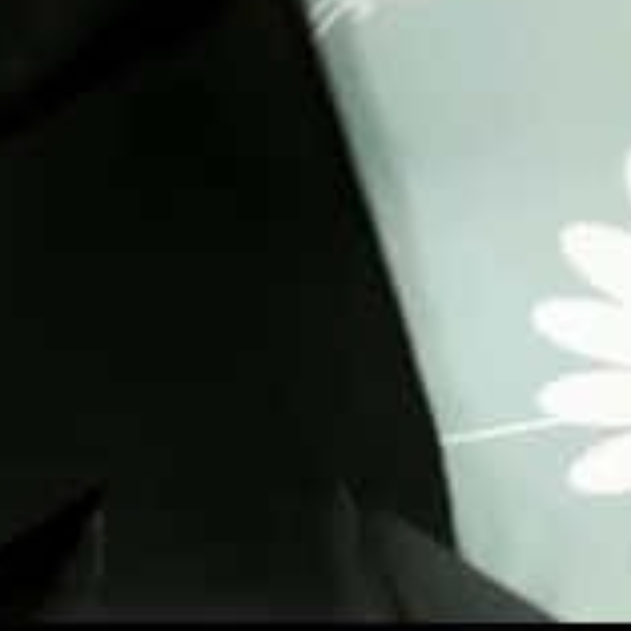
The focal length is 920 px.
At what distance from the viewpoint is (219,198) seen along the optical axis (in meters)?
0.262

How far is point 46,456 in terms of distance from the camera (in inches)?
11.72

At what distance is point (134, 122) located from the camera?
263 millimetres

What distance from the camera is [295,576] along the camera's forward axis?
292 mm

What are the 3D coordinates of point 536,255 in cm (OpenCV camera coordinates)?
(5.5, -1.5, 23.9)

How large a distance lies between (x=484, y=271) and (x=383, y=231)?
0.094 ft

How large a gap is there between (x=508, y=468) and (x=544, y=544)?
0.024 metres

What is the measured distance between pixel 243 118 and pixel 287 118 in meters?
0.013

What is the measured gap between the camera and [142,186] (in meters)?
0.267

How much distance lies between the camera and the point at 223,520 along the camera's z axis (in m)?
0.292

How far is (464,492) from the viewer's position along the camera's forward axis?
266 millimetres

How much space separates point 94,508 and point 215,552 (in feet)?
0.417

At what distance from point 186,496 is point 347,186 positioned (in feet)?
0.368

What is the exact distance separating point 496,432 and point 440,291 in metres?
0.042

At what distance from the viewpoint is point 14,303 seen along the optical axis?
0.284 m

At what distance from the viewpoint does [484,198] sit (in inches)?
9.48

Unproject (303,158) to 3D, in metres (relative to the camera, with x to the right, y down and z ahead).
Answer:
(-0.003, -0.043, 0.255)

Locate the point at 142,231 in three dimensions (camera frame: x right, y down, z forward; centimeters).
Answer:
(-5.1, -2.5, 27.0)
